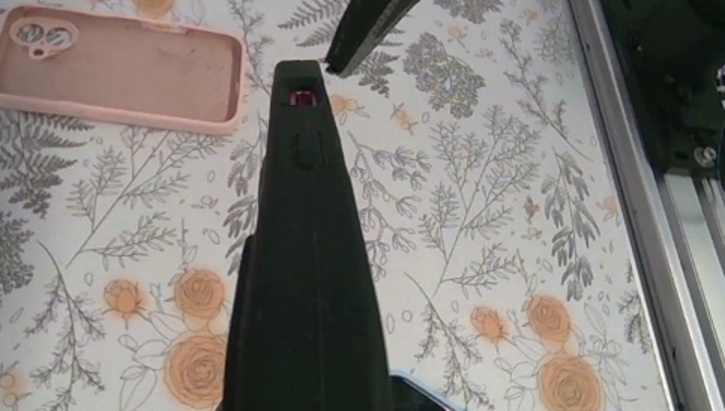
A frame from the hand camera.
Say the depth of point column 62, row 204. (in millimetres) 341 mm
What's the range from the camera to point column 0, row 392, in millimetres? 290 mm
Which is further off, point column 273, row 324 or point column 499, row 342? point column 499, row 342
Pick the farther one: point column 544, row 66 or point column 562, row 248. point column 544, row 66
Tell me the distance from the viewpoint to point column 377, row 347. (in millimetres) 73 mm
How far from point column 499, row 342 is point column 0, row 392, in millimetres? 262 mm
